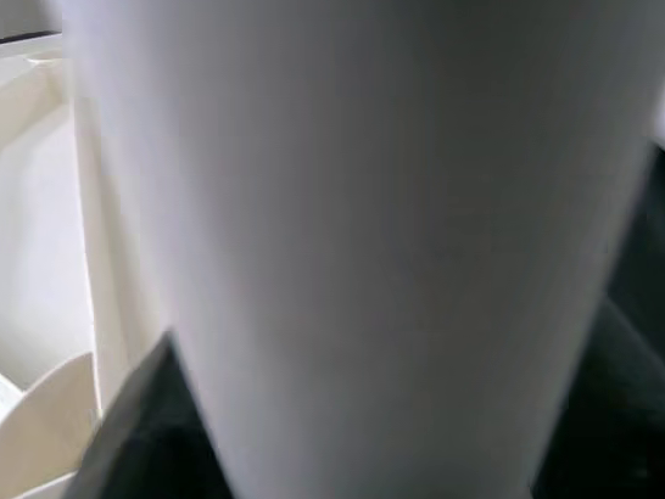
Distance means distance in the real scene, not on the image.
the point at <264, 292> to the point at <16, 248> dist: 8.5in
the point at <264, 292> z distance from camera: 2.3in
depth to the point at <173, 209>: 2.4in
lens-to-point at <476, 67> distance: 1.7in
